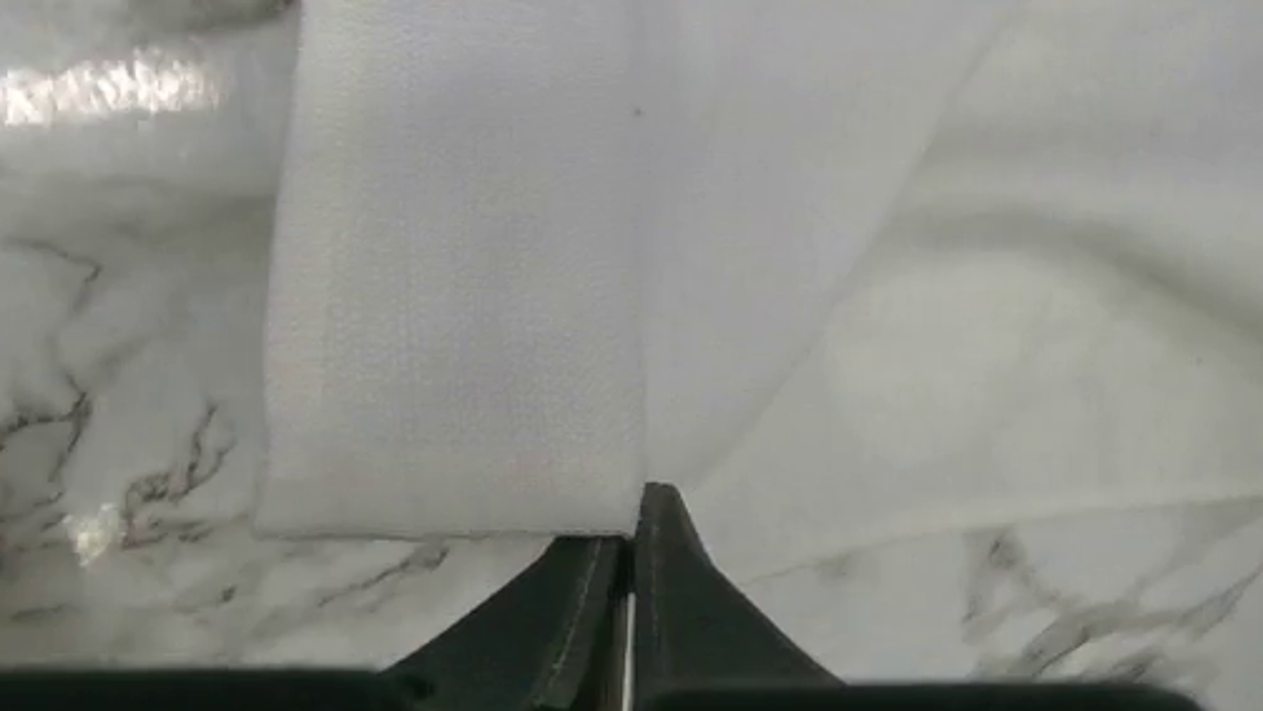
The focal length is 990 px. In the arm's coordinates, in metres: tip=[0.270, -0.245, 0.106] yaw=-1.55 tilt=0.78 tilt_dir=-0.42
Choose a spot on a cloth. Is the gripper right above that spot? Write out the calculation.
Cloth: pixel (1148, 8)
Going straight down, the gripper lands at: (502, 398)
Gap right in the picture ~ 0.190 m
Gap up in the picture ~ 0.099 m
Picture right, in the arm's axes = (cos(yaw), sin(yaw)) = (cos(-1.55), sin(-1.55)) = (0.021, -1.000)
Picture up, in the arm's axes = (-sin(yaw), cos(yaw)) = (1.000, 0.021)
Move = gap right * picture right + gap up * picture up = 0.190 * (0.021, -1.000) + 0.099 * (1.000, 0.021) = (0.103, -0.188) m
Goal = tip + move = (0.270, -0.245) + (0.103, -0.188) = (0.373, -0.433) m
Distance to move = sqrt(0.103**2 + (-0.188)**2) = 0.214 m
Lined up (within 0.02 m)? 0.214 >= 0.02, so no
